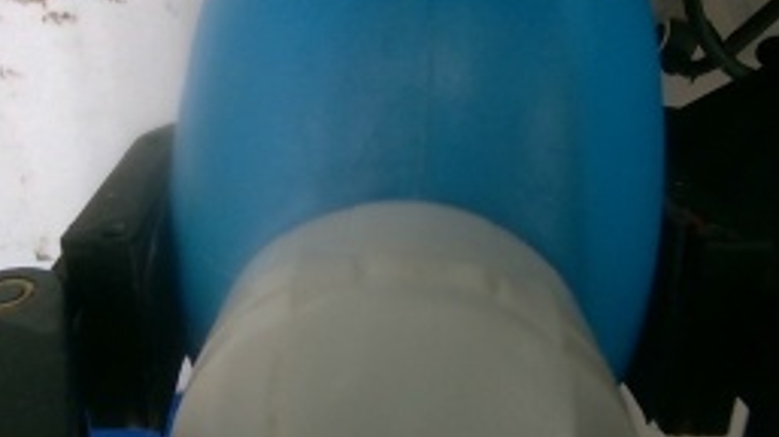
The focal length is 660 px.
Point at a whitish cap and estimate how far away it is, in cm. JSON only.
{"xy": [404, 368], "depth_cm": 5.1}
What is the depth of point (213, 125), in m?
0.07
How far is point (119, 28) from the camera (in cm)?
28.9
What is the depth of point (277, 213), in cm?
7.0
